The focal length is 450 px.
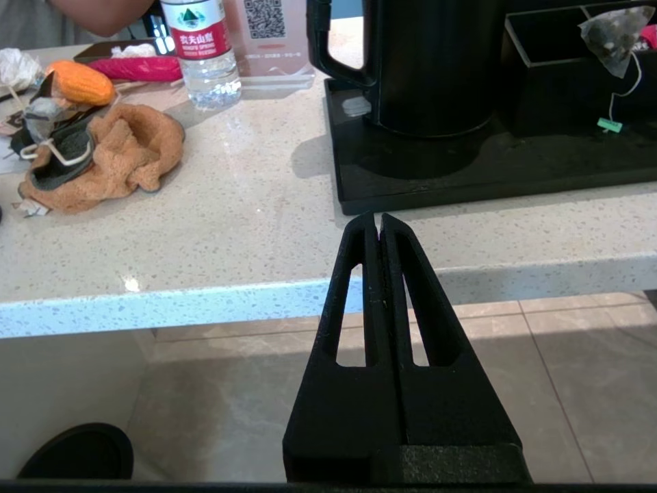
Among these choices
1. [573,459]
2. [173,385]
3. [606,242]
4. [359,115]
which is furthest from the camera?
[173,385]

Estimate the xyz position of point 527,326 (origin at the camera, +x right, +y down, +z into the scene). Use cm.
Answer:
(57.6, 23.2, 126.0)

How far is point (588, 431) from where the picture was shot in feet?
3.455

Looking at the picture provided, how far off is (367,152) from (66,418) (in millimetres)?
922

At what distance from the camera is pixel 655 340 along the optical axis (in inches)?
46.72

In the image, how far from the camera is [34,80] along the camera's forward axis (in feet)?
2.015

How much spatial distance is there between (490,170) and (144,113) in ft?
1.091

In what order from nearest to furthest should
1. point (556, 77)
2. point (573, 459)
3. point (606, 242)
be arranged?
point (606, 242)
point (556, 77)
point (573, 459)

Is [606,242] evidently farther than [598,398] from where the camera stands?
No

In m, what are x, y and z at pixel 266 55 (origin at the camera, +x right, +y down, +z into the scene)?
(-0.077, -0.241, 0.568)

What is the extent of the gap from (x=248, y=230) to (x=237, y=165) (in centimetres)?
10.5

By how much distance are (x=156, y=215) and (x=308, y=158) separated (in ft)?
0.498

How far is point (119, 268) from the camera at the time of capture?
13.17 inches

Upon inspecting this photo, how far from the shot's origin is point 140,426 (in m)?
1.198

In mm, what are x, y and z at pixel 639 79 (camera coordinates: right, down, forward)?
(293, -158, 410)

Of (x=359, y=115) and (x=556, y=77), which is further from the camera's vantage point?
(x=359, y=115)

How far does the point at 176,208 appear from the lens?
0.389 metres

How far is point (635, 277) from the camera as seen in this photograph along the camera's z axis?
31.5 cm

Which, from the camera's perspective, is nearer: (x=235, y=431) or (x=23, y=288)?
(x=23, y=288)

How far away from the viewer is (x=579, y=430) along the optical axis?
105.6cm

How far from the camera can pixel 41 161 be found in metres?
0.394

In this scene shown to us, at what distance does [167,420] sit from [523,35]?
1.196 meters

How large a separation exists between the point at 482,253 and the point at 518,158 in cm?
13.2
